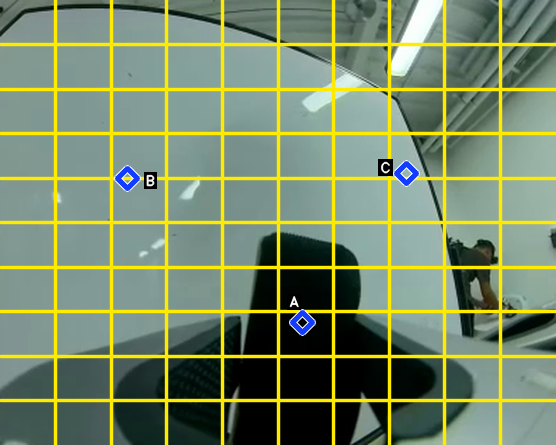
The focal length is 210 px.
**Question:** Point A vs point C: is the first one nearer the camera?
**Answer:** Yep.

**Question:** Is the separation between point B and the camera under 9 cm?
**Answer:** Nope.

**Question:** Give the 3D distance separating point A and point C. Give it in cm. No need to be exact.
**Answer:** Approximately 52 cm.

